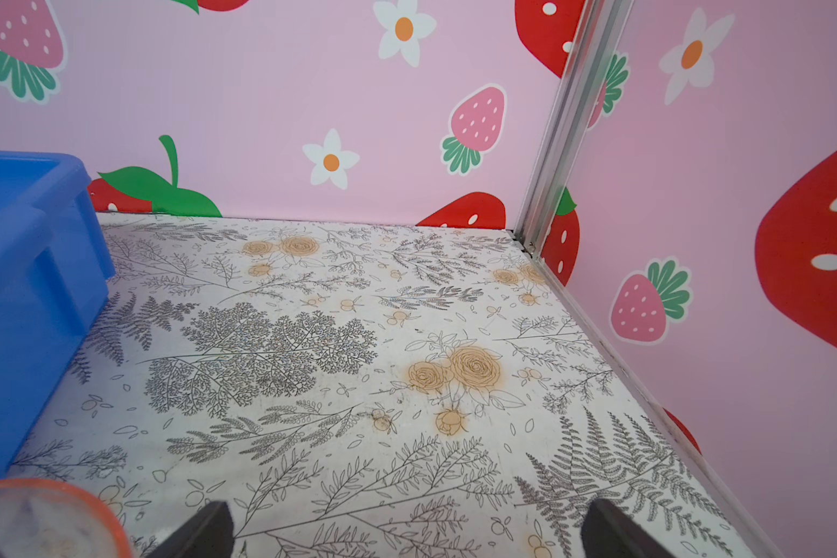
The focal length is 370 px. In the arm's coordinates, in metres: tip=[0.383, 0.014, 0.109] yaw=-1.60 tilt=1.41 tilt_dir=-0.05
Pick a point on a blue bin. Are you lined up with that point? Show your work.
Blue bin: pixel (5, 266)
Spot straight below the gripper: below the picture
Error right in the picture ≈ -0.170 m
Error up in the picture ≈ 0.092 m
Picture right, in the arm's axes = (cos(yaw), sin(yaw)) = (cos(-1.60), sin(-1.60)) = (-0.029, -1.000)
Picture up, in the arm's axes = (-sin(yaw), cos(yaw)) = (1.000, -0.029)
Move = error right × picture right + error up × picture up = -0.170 × (-0.029, -1.000) + 0.092 × (1.000, -0.029) = (0.097, 0.167) m
Target = tip + move = (0.383, 0.014) + (0.097, 0.167) = (0.480, 0.181) m
Distance to move = √(0.097² + 0.167²) = 0.193 m
Lined up (within 0.02 m)? 0.193 ≥ 0.02, so no
